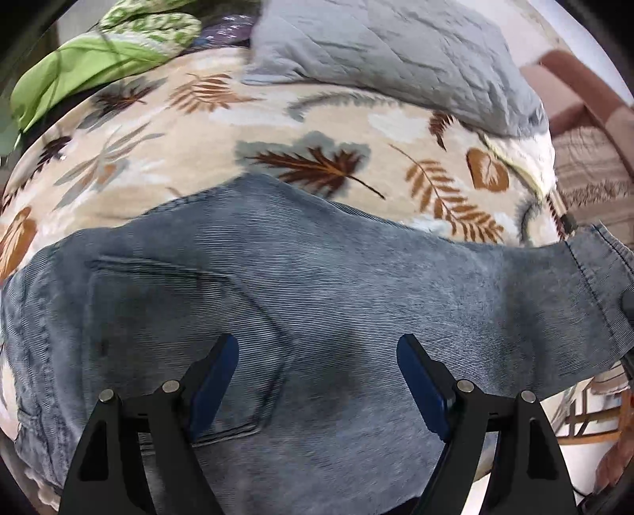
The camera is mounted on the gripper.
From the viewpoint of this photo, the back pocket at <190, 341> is 124 mm away.
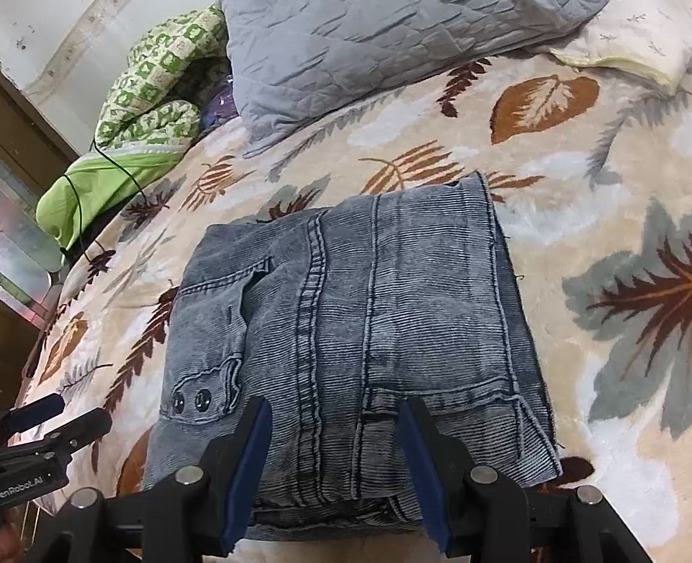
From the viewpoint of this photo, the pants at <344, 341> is 179 mm away.
